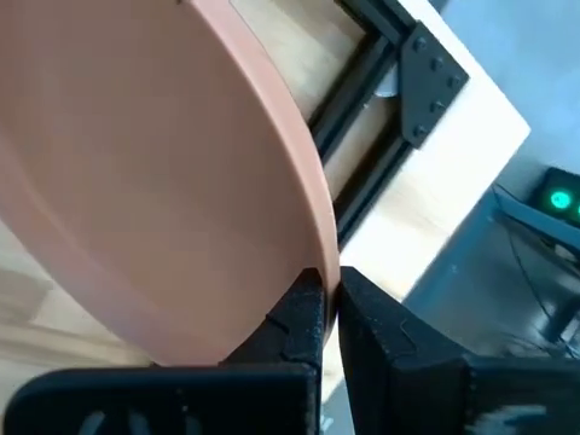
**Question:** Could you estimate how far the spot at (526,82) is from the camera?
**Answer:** 136.1 cm or so.

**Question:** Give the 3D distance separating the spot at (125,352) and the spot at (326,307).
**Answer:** approx 25.3 cm

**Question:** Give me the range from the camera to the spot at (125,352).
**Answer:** Looks like 29.0 cm.

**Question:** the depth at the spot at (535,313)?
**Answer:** 160.9 cm from the camera.

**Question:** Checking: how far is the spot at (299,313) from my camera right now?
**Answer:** It's about 7.7 cm away.

